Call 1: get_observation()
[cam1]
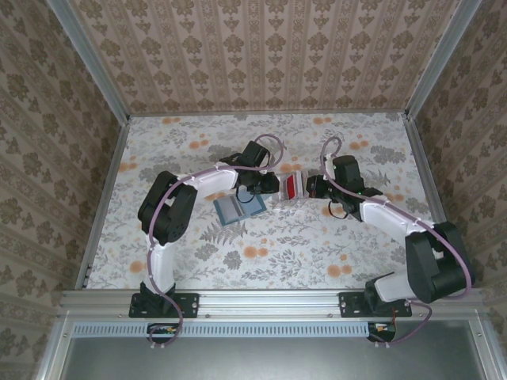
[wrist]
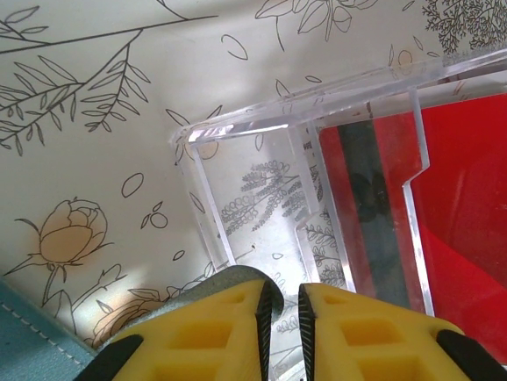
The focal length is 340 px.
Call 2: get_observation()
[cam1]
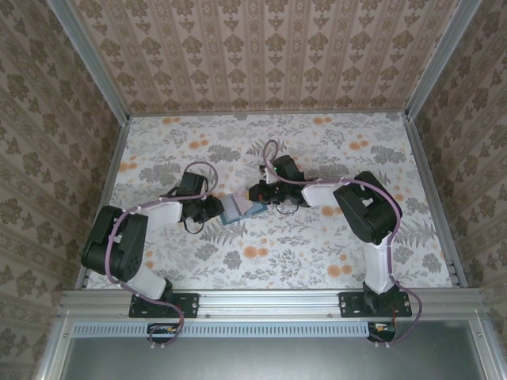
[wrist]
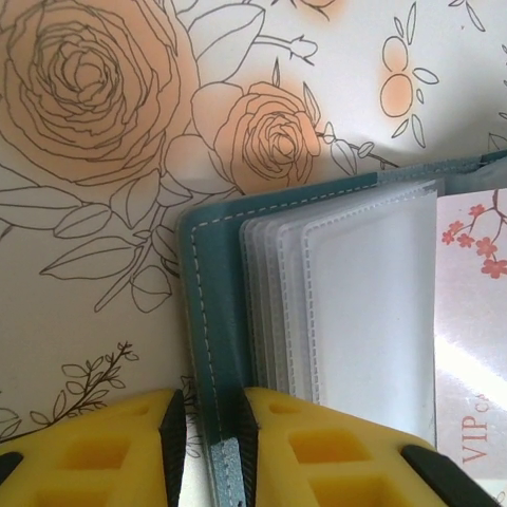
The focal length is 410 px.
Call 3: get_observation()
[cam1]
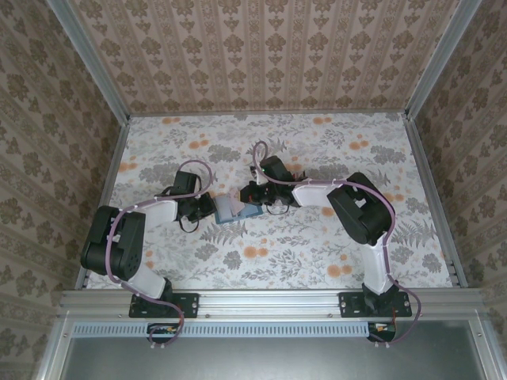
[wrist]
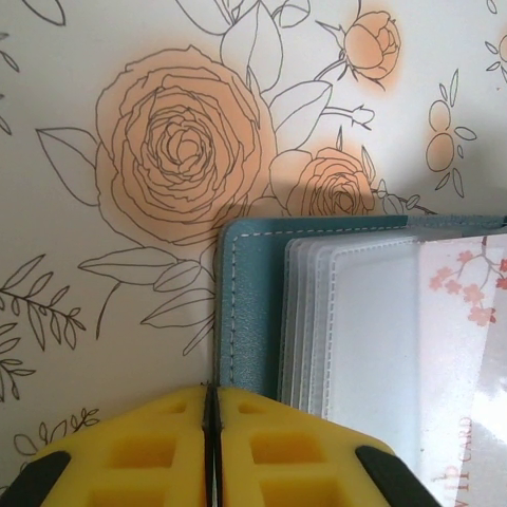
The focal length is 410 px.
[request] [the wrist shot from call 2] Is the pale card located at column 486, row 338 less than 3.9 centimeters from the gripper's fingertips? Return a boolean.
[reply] False
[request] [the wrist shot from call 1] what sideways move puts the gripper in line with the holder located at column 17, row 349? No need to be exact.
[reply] Should be 7 centimeters to the left.
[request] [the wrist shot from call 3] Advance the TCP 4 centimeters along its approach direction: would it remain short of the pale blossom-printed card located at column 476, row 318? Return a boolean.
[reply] False
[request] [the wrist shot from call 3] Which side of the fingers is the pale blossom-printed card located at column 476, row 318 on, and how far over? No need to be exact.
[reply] Looks like 7 centimeters to the right.
